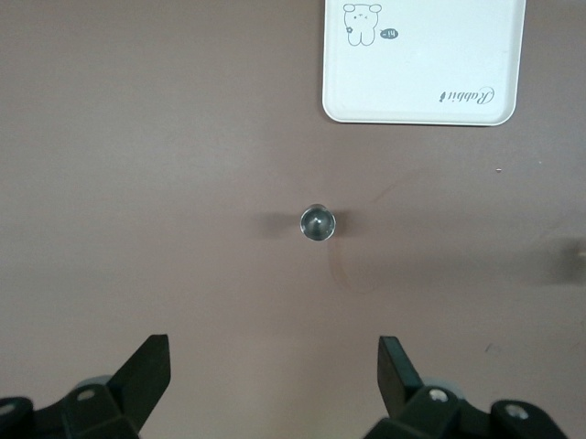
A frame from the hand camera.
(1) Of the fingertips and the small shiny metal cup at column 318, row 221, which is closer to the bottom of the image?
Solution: the fingertips
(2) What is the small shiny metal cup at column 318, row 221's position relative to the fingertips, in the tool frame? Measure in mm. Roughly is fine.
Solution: 40 millimetres right / 36 millimetres up / 330 millimetres forward
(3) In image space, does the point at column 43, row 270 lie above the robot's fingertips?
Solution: yes
